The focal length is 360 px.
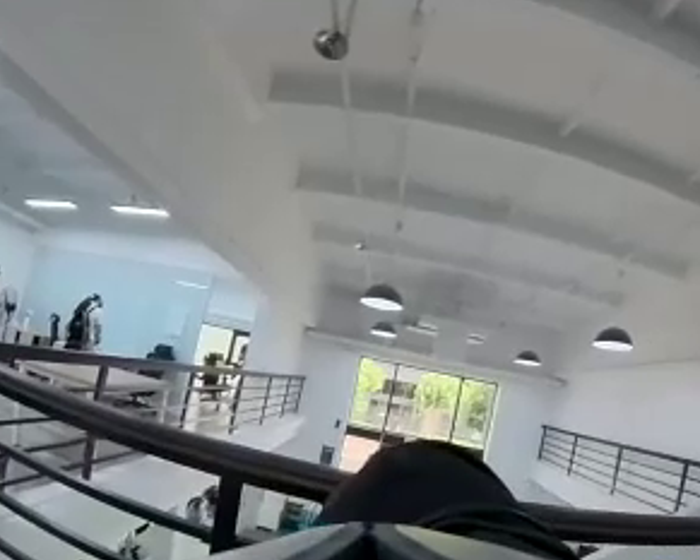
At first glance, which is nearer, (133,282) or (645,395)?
(645,395)

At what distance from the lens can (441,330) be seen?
710.2 cm

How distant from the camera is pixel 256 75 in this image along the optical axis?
10.349 ft

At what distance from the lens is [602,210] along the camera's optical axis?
12.171ft

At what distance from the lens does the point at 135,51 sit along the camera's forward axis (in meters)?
1.944

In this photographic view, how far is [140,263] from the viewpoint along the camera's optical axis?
576.9 centimetres

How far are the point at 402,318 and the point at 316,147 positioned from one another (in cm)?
403.3

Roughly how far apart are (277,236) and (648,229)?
4725mm

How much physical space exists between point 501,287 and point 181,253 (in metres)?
5.477

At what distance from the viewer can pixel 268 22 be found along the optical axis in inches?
102.06

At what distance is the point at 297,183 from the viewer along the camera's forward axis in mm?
4842

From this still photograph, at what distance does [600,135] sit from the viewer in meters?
2.821

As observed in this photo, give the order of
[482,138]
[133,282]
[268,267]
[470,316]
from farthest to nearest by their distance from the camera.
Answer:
[470,316], [133,282], [268,267], [482,138]

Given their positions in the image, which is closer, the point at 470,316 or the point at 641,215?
the point at 641,215

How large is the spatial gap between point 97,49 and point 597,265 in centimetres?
573.1

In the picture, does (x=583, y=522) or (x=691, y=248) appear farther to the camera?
(x=691, y=248)

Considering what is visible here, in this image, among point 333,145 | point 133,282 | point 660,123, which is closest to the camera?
point 660,123

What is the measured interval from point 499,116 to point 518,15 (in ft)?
3.661

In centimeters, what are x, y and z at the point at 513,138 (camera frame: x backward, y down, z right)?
(-303.8, -130.8, 143.0)

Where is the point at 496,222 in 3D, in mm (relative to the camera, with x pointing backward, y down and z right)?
(-4368, -758, 1817)

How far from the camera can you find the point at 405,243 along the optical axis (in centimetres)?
578.7

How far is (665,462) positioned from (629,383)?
145.6 centimetres

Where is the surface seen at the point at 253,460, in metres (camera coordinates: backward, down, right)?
(-0.798, 0.429, -0.240)
